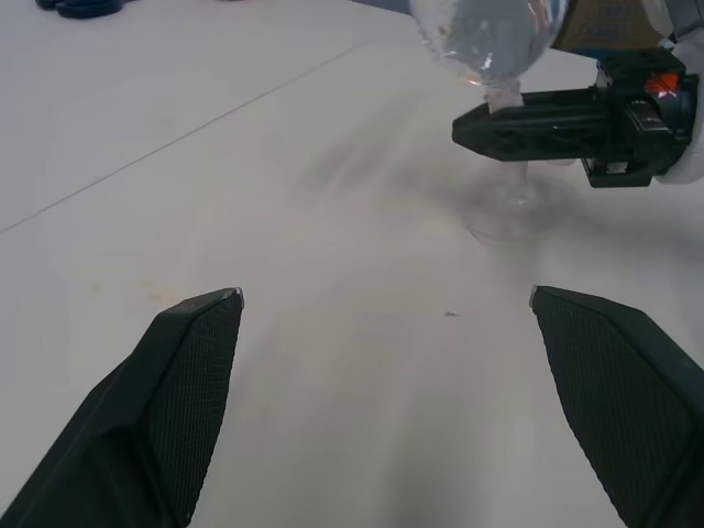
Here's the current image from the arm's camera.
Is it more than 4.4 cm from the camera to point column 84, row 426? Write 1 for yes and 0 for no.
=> 1
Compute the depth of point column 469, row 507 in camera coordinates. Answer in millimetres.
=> 154 mm.
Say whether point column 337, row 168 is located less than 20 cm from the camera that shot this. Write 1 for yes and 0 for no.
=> 0
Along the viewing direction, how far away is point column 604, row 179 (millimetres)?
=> 220 mm.
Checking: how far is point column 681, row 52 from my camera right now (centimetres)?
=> 19.7 cm.
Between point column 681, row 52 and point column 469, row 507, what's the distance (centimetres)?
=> 21.9 cm.
